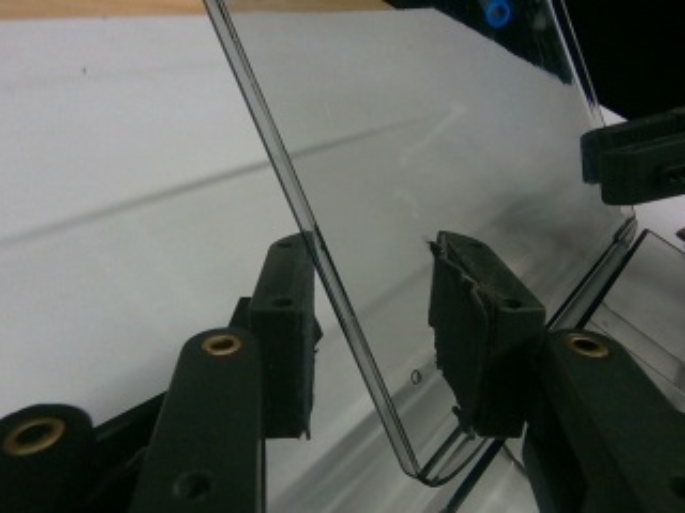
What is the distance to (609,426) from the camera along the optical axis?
0.180 ft

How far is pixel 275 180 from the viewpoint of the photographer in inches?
9.07

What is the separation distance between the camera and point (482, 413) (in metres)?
0.079

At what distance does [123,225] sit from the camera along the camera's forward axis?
7.12 inches

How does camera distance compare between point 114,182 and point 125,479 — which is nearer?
point 125,479

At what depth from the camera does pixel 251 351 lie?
0.227ft

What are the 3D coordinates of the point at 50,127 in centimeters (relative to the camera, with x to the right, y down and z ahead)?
(-13.4, -5.9, 20.8)

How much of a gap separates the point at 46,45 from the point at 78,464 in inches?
11.15

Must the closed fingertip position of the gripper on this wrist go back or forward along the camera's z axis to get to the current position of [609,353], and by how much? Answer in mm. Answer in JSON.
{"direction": "back", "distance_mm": 45}

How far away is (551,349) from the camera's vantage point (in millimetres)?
70

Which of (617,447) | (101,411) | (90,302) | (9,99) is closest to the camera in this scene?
(617,447)

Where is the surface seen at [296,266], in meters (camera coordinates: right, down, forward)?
(-0.009, 0.002, 0.091)

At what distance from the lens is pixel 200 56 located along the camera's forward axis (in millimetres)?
299

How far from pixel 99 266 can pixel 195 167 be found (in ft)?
0.240

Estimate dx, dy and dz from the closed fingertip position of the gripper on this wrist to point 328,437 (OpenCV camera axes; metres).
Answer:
(-0.011, 0.049, 0.032)

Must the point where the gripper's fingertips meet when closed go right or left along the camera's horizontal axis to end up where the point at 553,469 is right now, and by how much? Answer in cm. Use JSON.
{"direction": "right", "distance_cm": 2.4}

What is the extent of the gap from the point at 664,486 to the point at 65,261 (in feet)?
0.574

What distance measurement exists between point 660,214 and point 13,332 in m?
0.389

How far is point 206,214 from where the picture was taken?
20.0 cm

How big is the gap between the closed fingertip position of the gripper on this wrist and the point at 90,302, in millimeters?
100

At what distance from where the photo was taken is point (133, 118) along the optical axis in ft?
0.760

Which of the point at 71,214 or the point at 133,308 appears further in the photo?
the point at 71,214

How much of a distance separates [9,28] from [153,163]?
0.456 ft

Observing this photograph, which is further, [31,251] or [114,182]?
[114,182]

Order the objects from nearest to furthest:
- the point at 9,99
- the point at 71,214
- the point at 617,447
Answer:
the point at 617,447 → the point at 71,214 → the point at 9,99

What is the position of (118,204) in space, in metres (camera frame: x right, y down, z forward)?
(-0.092, -0.022, 0.188)

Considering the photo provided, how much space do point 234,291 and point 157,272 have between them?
2.9cm
